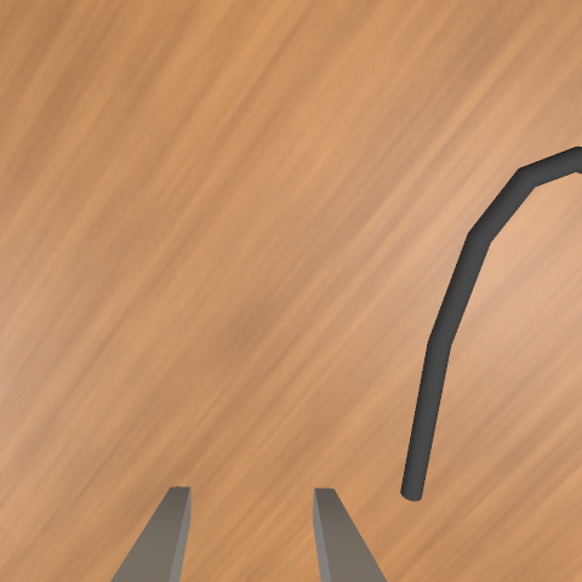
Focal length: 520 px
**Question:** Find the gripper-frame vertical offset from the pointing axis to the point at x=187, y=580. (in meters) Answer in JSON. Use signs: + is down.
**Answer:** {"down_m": 0.030}

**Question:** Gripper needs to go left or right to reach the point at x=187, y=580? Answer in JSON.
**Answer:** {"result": "left"}

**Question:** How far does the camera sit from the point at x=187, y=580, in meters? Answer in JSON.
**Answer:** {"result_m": 0.152}

